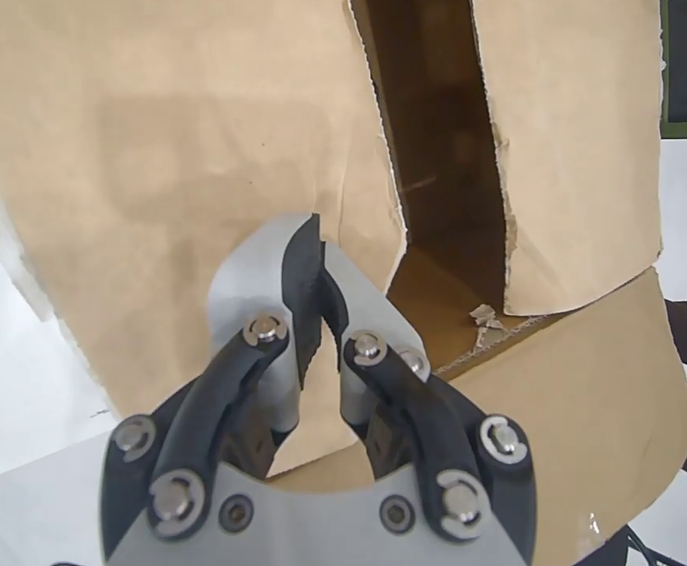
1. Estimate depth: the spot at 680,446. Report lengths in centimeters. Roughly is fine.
Close to 24 centimeters.
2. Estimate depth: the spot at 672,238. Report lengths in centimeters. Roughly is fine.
Close to 160 centimeters.
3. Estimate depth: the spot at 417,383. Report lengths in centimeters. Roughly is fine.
Close to 9 centimeters.
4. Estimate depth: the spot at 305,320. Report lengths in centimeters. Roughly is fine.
Close to 11 centimeters.
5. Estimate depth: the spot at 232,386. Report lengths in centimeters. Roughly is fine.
Close to 8 centimeters.
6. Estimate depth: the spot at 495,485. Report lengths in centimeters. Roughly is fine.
Close to 7 centimeters.
